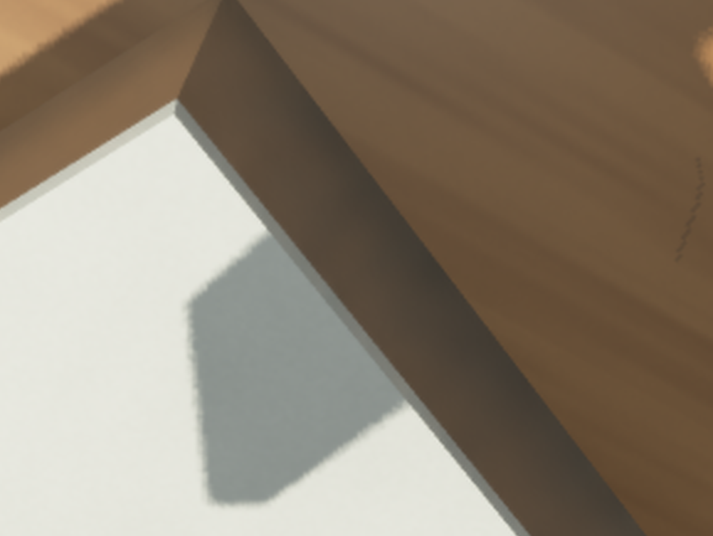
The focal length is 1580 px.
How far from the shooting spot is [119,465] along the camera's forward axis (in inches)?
6.11

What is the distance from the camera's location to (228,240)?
14.2cm

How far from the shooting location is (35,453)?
15.5 centimetres

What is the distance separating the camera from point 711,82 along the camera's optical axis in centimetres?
16.2

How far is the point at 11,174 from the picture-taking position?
15.2 centimetres

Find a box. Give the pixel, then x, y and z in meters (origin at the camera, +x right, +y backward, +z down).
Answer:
(186,512), at (-0.016, -0.158, 0.024)
